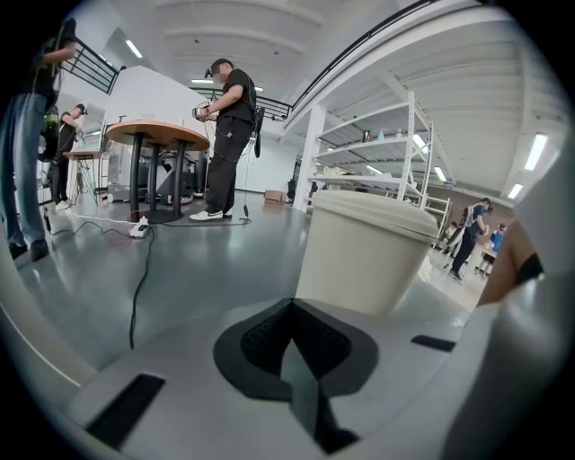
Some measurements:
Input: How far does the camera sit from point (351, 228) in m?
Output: That's 0.23 m.
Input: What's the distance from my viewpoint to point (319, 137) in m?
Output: About 2.33 m from the camera.
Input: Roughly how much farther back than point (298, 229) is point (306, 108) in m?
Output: Around 1.15 m, I think.
